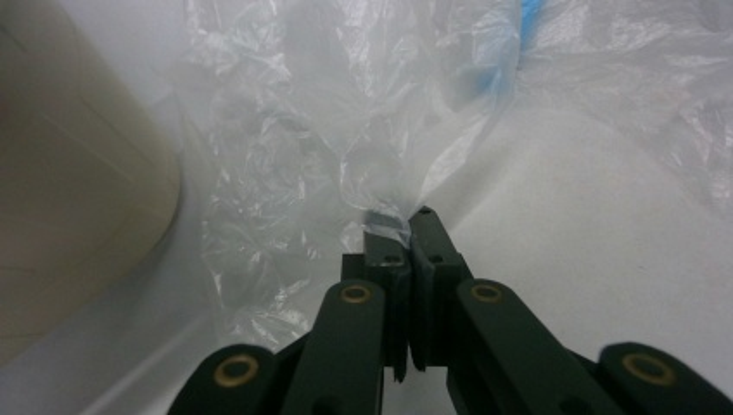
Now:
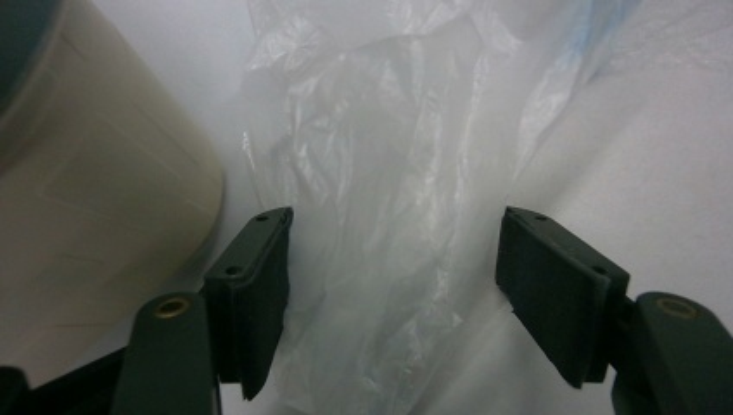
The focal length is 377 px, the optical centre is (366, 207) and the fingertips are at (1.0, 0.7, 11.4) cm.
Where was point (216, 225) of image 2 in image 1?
[171, 228]
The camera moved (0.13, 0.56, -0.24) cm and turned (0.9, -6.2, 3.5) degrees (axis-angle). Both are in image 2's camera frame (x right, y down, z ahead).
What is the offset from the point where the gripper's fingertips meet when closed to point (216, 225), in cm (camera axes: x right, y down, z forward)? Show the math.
Match in image 1: (171, 228)
Lens distortion: small
With the camera's turn undone = (171, 228) rotated by (-0.9, 6.2, -3.5) degrees = (222, 243)
Disparity in y = 243 - 225 = 18 px
Pixels from centre = 243 - 207 = 36 px
Depth = (focal length * move down - pixels from centre * move ahead) / disparity = (377 * 0.56 - 36 * (-0.24)) / 18 = (211.12 - (-8.64)) / 18 = 219.76 / 18 = 12.2 cm
Right of the camera = (x - centre x) * depth / focal length = (216 - 366) * 12.2 / 377 = -4.9 cm
Down from the camera = (y - centre y) * depth / focal length = (225 - 207) * 12.2 / 377 = 0.6 cm
Offset = (right, down, depth) - fingertips = (-4.9, 0.6, 12.2) - (1.0, 0.7, 11.4) = (-5.9, -0.1, 0.8) cm
Between the fingers? no
